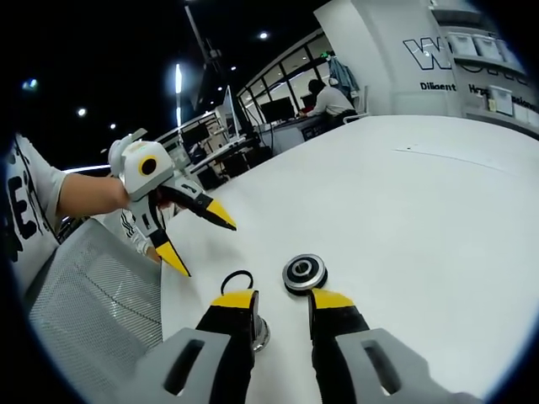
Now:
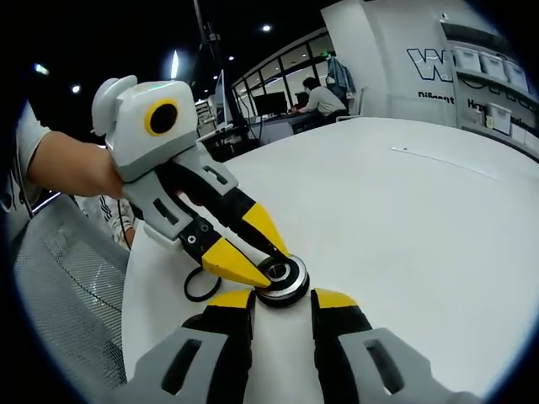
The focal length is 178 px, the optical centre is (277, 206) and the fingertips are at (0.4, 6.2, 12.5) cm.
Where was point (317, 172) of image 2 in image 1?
[327, 180]
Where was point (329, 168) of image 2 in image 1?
[338, 176]
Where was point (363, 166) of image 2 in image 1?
[369, 170]
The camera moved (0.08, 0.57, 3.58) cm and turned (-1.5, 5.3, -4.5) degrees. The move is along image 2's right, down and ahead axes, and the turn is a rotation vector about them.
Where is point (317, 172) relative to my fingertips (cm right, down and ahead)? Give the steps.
Match in image 1: (327, 180)
Lens distortion: small
Without the rotation = (327, 180) rotated by (1.5, -5.3, 4.5) degrees = (312, 179)
Disparity in y = 179 - 172 = 7 px, too small to triangulate
Depth by eye ≈ 31.6 cm
Right of the camera ≈ 7.3 cm
Down from the camera ≈ -6.3 cm
Offset = (right, down, depth) - fingertips = (7.3, -6.3, 31.6) - (0.4, 6.2, 12.5) = (6.9, -12.5, 19.1) cm
Between the fingers? no
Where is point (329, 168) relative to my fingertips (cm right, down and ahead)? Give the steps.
Match in image 1: (338, 176)
Lens distortion: small
Without the rotation = (338, 176) rotated by (1.5, -5.3, 4.5) degrees = (323, 176)
Disparity in y = 176 - 168 = 8 px, too small to triangulate
Depth by eye ≈ 31.4 cm
Right of the camera ≈ 9.7 cm
Down from the camera ≈ -7.0 cm
Offset = (right, down, depth) - fingertips = (9.7, -7.0, 31.4) - (0.4, 6.2, 12.5) = (9.3, -13.2, 18.9) cm
Between the fingers? no
